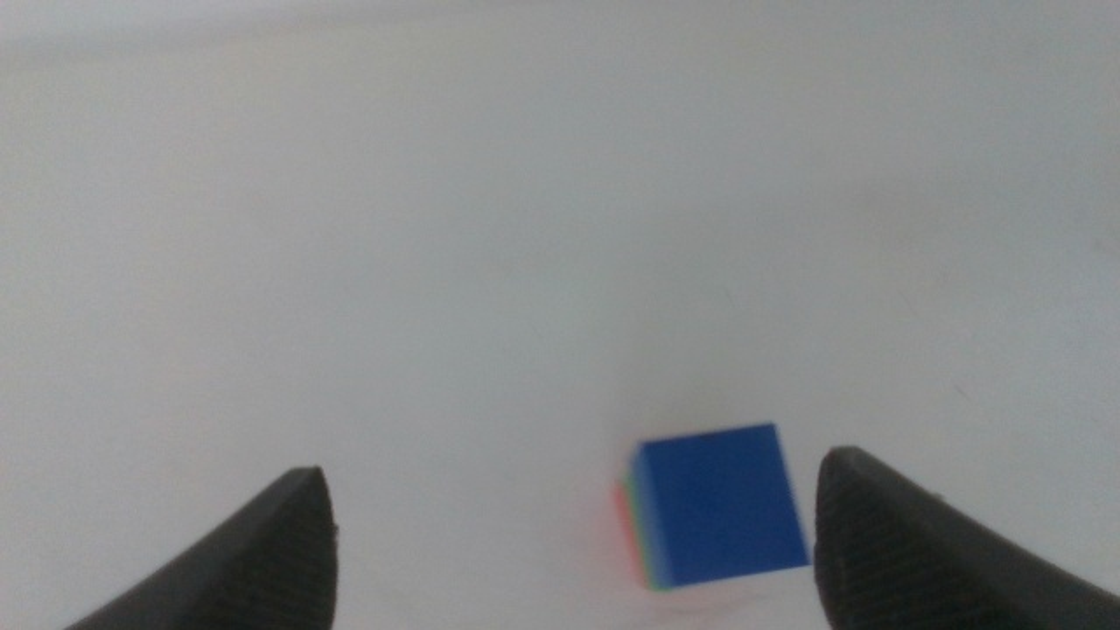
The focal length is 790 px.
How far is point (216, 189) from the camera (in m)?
0.460
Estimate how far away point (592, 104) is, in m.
0.489
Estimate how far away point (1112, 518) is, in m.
0.416
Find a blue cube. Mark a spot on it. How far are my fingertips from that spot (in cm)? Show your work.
Where the fingertips would meet: at (585, 521), depth ≈ 11.9 cm
Blue cube: at (709, 508), depth ≈ 26.6 cm
Forward = object depth − fingertip depth = 26.6 − 11.9 = 14.7 cm
Right of the fingertips ≈ 4.7 cm
Down from the fingertips ≈ 3.4 cm
Straight-line distance = √(forward² + right² + down²) = √(14.7² + 4.7² + 3.4²) = 15.8 cm
